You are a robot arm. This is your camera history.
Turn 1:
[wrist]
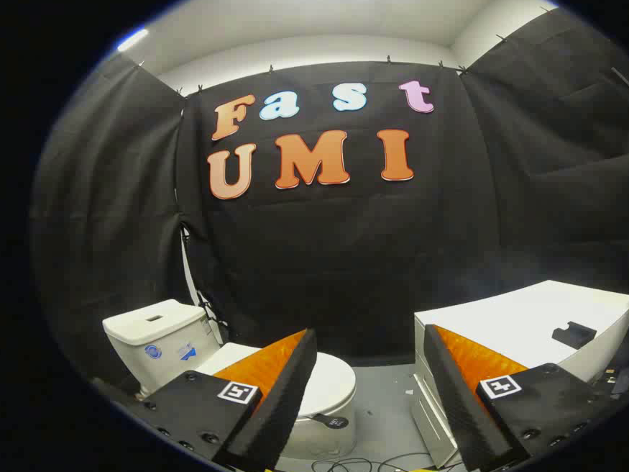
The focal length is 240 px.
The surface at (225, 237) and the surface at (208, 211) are 0.22 meters apart.
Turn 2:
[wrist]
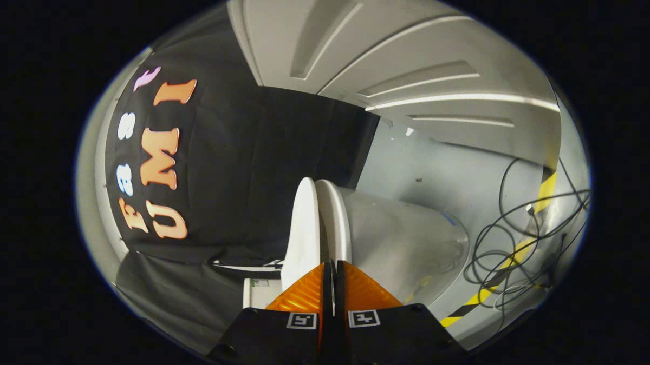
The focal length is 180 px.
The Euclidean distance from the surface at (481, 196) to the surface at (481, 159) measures 0.07 meters.
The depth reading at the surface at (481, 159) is 0.21 meters.
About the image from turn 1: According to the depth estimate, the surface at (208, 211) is 1.40 meters from the camera.
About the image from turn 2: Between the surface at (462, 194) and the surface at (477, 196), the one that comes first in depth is the surface at (477, 196).
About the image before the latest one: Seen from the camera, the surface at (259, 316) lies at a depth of 1.40 meters.
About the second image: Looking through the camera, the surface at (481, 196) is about 0.21 meters away.
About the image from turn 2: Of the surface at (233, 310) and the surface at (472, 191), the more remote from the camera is the surface at (233, 310).
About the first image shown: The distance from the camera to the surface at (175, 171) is 1.40 meters.
